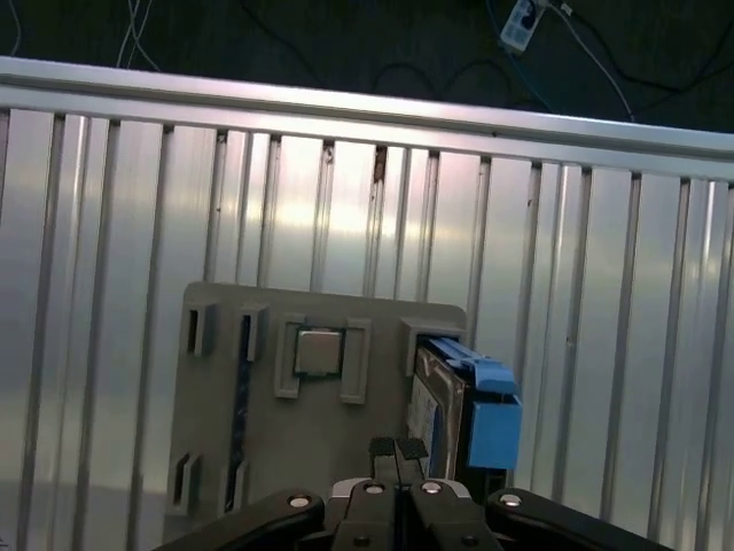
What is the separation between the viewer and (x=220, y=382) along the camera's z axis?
0.329 metres

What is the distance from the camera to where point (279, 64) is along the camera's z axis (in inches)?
46.44

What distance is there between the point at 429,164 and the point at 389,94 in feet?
3.049

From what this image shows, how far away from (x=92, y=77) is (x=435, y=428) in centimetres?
34.1

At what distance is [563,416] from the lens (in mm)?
350

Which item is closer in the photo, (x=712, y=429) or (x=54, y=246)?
(x=54, y=246)

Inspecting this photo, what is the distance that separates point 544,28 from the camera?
1.201 m

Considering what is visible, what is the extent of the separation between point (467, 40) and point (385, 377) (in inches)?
44.97

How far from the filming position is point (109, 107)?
334 mm

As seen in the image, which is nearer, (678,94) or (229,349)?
(229,349)

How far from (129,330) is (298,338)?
0.426 feet

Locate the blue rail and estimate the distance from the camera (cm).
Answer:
(493, 414), 18.4 cm

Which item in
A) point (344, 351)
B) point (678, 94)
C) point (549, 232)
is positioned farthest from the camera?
point (678, 94)

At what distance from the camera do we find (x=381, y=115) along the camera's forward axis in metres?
0.341

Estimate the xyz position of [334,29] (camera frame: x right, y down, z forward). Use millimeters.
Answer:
(-81, -663, 1184)

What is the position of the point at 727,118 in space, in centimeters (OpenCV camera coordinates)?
(98.8, -44.5, 122.5)

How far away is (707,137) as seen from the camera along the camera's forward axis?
0.350m

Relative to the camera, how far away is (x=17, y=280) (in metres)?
0.333
